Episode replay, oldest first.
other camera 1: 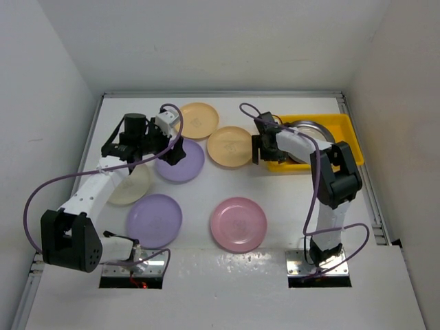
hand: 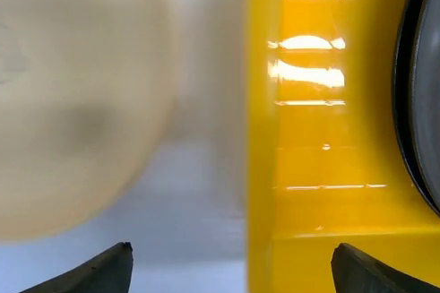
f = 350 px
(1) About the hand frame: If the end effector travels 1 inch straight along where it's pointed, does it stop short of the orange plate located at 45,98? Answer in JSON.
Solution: {"value": true}
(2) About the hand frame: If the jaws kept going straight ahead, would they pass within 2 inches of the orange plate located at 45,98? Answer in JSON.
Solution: {"value": false}
